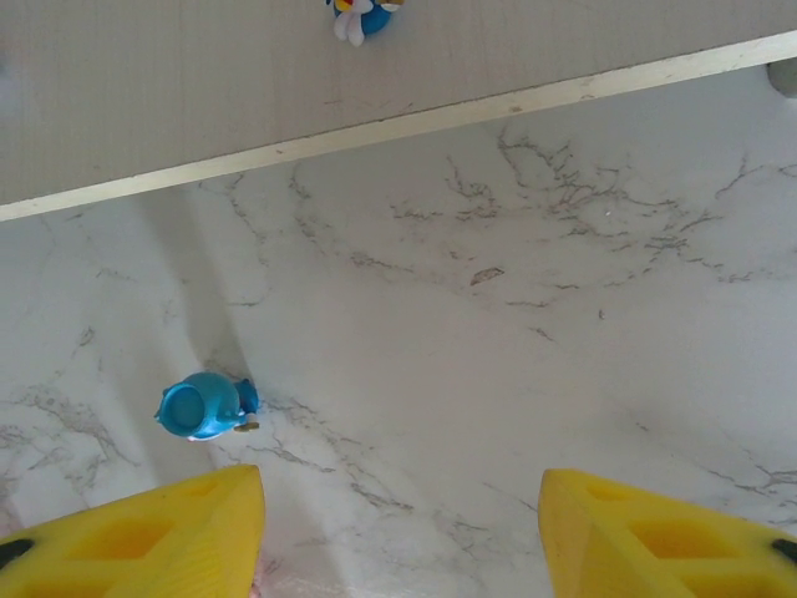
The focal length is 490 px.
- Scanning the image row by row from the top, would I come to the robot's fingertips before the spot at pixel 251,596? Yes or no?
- Yes.
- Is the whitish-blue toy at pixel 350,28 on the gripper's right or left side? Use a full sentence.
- With the gripper as reference, the whitish-blue toy at pixel 350,28 sits to the left.
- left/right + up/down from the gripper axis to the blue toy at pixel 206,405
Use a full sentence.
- The sideways and vertical offset from the gripper's axis to the blue toy at pixel 206,405 is 7.9 centimeters to the left and 4.8 centimeters down.
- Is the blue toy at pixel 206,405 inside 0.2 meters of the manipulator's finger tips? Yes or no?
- yes
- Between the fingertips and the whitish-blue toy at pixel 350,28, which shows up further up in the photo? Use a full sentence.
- In the photo, the whitish-blue toy at pixel 350,28 appears further up.
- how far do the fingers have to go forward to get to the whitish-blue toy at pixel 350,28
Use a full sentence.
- Along the gripper's pointing direction, the whitish-blue toy at pixel 350,28 lies ahead of the fingertips by 11.4 centimeters.
